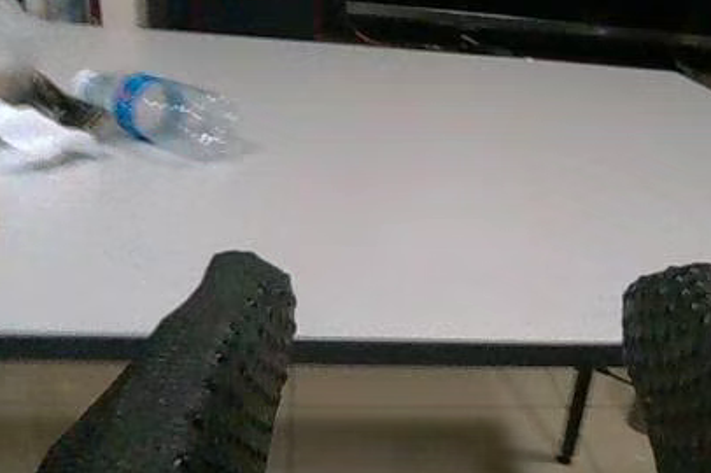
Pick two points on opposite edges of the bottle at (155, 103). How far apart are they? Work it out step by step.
True span ~ 5.1 cm
Endpoints: (144, 140), (163, 78)
Span in pixels = sqrt((163 - 144)**2 + (140 - 78)**2) = 65 px
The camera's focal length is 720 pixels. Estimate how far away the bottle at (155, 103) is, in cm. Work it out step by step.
Distance from the camera = focal length * true span / span in pixels = 720 * 5.1 / 65 = 56.5 cm
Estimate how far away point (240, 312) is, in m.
0.081
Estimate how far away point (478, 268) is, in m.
0.429
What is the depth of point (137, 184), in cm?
49.4
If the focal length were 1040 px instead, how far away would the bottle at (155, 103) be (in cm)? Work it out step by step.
Distance from the camera = focal length * true span / span in pixels = 1040 * 5.1 / 65 = 81.6 cm
